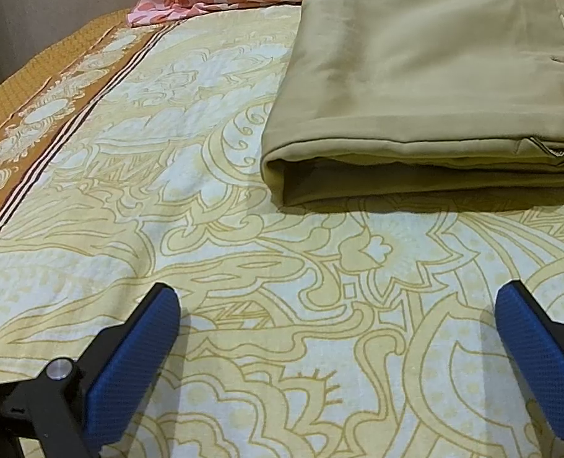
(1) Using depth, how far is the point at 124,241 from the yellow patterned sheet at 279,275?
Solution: 2.7 inches
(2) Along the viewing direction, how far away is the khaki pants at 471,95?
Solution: 6.6 inches
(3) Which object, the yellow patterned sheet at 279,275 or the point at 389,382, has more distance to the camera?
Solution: the yellow patterned sheet at 279,275
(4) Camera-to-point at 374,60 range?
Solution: 7.8 inches
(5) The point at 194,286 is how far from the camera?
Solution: 5.3 inches
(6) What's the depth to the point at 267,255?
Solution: 5.5 inches
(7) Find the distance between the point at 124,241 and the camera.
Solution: 5.9 inches
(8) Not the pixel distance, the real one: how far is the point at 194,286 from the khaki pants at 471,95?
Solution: 6.2 inches
